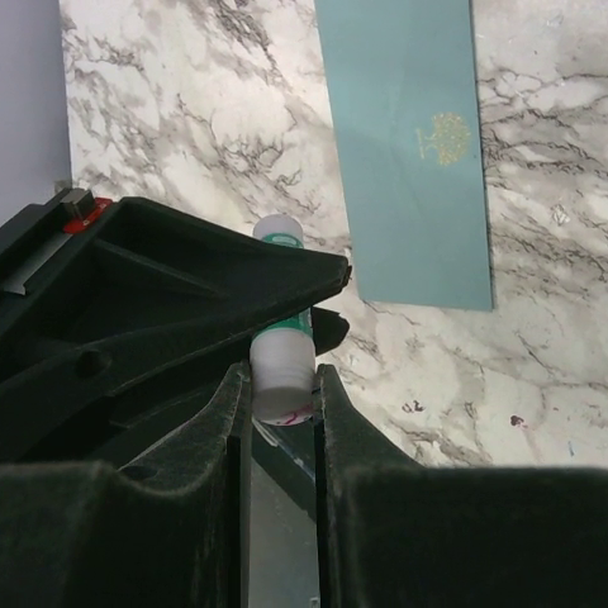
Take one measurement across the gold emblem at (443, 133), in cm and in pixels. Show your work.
Actual span ~ 3.0 cm
Opposite edges: (440, 114), (448, 163)
Span in pixels = sqrt((448 - 440)**2 + (163 - 114)**2) = 50 px
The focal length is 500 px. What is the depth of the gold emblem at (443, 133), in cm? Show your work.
Distance = focal length * actual span / span in pixels = 500 * 3.0 / 50 = 30.0 cm
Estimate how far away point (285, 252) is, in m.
0.16
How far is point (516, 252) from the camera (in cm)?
29.9
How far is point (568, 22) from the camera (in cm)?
24.3
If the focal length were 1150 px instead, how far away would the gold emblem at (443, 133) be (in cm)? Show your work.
Distance = focal length * actual span / span in pixels = 1150 * 3.0 / 50 = 69.0 cm
